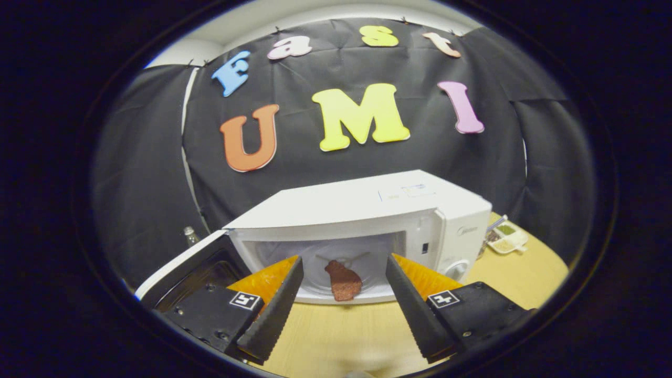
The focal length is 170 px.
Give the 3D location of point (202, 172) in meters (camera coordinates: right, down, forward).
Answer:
(-0.726, -0.126, 0.677)

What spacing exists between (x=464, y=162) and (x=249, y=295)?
81.5 cm

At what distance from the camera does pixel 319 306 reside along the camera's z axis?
30.0 cm

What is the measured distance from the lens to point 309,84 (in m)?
0.593

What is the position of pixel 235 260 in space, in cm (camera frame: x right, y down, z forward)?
(-16.4, 12.1, 21.2)

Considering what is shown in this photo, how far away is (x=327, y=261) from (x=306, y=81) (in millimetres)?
795

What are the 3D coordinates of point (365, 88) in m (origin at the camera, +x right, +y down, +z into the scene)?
(0.119, -0.512, 0.587)

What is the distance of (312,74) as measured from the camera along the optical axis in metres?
0.578

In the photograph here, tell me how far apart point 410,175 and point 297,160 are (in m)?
0.444

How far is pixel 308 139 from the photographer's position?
644 millimetres

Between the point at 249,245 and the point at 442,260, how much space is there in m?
0.293

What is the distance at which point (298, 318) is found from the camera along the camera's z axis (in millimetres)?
262

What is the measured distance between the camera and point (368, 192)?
302 mm

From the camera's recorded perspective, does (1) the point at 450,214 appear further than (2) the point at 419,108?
No

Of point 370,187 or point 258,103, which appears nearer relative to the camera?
point 370,187

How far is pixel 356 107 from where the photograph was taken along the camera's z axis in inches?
24.09

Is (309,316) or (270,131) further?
(270,131)

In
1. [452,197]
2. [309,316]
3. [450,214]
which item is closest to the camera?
[450,214]

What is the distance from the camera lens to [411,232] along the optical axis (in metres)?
0.189

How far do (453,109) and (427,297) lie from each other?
81.0 centimetres

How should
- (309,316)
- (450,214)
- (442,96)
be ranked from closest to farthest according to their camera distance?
(450,214), (309,316), (442,96)

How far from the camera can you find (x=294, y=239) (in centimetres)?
21.0

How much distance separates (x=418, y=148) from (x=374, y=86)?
1.184ft
